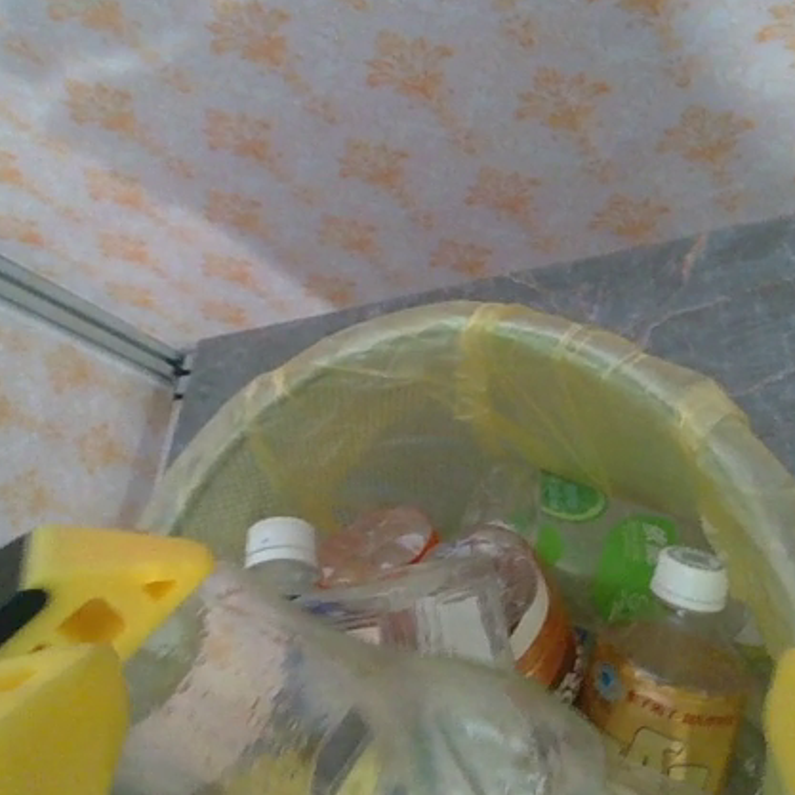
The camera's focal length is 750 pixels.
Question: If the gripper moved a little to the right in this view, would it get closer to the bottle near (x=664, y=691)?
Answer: Yes.

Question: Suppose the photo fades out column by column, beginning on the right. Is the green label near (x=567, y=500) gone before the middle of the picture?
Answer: Yes.

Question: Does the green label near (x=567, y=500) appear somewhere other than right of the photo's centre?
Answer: No.

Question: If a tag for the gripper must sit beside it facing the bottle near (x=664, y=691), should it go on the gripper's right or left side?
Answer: Right.

